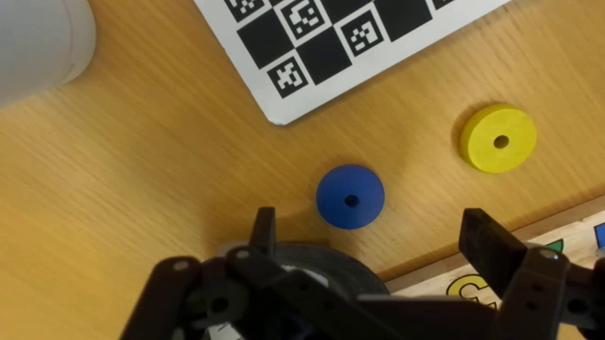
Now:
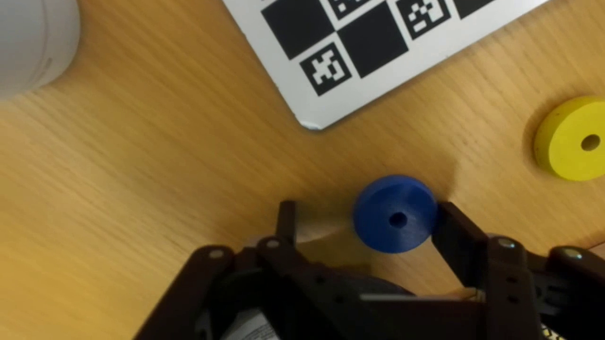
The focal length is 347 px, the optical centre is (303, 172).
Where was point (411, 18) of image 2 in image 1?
[353, 40]
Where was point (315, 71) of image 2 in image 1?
[279, 78]
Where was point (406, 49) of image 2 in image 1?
[350, 63]
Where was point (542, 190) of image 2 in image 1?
[469, 180]
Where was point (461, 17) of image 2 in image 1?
[391, 40]
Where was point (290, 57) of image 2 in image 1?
[259, 67]
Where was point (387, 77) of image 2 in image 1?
[337, 84]
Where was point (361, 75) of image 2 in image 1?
[315, 83]
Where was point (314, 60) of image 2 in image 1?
[278, 70]
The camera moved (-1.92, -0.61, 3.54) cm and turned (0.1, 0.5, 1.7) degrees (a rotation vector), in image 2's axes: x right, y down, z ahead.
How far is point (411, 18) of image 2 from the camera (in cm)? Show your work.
Match in image 1: (353, 40)
Lens distortion: small
With the camera's turn undone = (353, 40) rotated by (-0.1, -0.5, -1.7) degrees = (346, 39)
Shift in x = 346 − 411 = -65 px
Pixels from centre = 346 − 303 = 43 px
Depth = (focal length × move right − pixels from centre × move ahead) ÷ shift = (347 × (-1.92) − 43 × 3.54) ÷ (-65) = (-666.24 − 152.22) ÷ (-65) = -818.46 ÷ (-65) = 12.6 cm
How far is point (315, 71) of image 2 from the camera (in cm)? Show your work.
Match in image 1: (279, 78)
Lens distortion: small
With the camera's turn undone = (279, 78) rotated by (-0.1, -0.5, -1.7) degrees = (273, 79)
Shift in x = 273 − 315 = -42 px
Pixels from centre = 273 − 303 = -30 px
Depth = (focal length × move right − pixels from centre × move ahead) ÷ shift = (347 × (-1.92) − (-30) × 3.54) ÷ (-42) = (-666.24 − (-106.2)) ÷ (-42) = -560.04 ÷ (-42) = 13.3 cm
